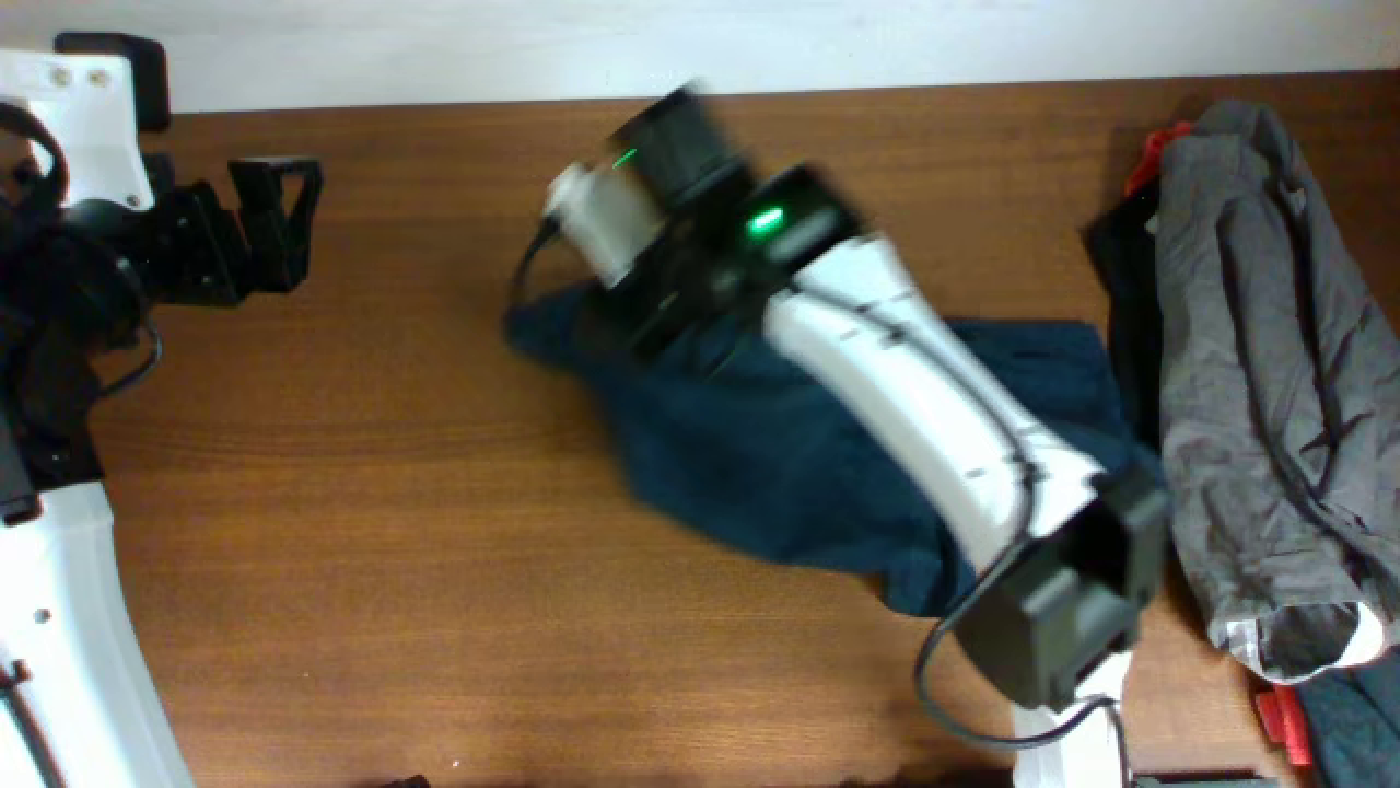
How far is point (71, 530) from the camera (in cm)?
37.1
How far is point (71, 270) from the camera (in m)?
0.45
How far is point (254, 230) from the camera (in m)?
0.51
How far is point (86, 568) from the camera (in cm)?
37.9
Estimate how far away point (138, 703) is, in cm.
38.9
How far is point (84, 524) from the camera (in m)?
0.38
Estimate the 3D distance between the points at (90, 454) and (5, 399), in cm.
5.2
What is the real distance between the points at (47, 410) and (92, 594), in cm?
7.2
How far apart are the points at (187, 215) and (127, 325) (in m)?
0.06
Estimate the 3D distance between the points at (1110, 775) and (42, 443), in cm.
61.1
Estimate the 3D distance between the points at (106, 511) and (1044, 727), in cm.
49.4
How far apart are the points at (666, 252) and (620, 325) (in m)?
0.06
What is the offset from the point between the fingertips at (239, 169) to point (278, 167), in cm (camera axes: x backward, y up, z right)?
6.8, -1.4, 5.1
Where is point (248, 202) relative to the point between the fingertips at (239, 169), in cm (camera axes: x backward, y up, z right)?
7.6, -3.4, 4.0
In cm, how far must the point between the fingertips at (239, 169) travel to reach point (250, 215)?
9.9
